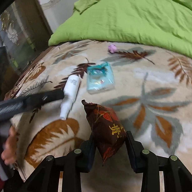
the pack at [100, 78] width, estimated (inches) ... 2
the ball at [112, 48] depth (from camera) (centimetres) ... 26
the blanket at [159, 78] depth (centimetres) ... 18
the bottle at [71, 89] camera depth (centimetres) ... 18
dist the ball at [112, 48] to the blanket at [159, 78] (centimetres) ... 18
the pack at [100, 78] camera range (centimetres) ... 18
